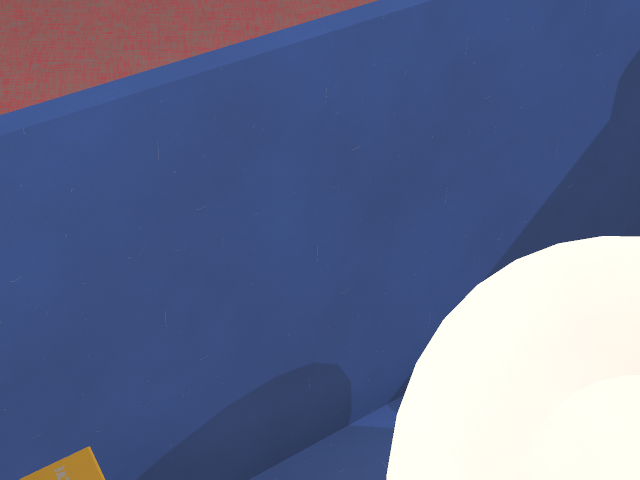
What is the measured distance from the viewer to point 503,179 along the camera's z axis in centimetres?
53.9

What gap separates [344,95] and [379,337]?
0.143 m

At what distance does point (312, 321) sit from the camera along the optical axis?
0.500 metres

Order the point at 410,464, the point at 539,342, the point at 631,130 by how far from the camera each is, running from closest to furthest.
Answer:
1. the point at 410,464
2. the point at 539,342
3. the point at 631,130

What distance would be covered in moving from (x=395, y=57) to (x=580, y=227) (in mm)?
204

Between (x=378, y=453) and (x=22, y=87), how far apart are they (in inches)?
66.38

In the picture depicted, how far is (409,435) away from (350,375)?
0.399 feet

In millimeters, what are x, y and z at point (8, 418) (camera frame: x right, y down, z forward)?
(-112, 64, 414)

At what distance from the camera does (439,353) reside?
0.441 metres

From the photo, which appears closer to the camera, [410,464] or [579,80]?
[410,464]

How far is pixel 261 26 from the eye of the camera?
2.334 m

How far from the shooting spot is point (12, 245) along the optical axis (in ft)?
1.232

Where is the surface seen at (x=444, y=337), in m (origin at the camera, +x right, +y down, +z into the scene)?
(0.048, 0.038, 0.444)

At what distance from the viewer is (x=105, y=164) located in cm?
38.3

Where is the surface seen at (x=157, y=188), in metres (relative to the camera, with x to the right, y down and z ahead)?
(-0.057, -0.018, 0.404)

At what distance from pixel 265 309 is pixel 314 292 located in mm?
26

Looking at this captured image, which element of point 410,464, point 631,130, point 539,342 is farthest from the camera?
point 631,130

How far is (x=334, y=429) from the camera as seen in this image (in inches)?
21.85

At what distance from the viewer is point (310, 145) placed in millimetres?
443

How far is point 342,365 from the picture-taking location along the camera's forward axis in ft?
1.745

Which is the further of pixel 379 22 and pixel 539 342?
pixel 539 342

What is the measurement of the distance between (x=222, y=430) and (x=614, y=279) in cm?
18.0
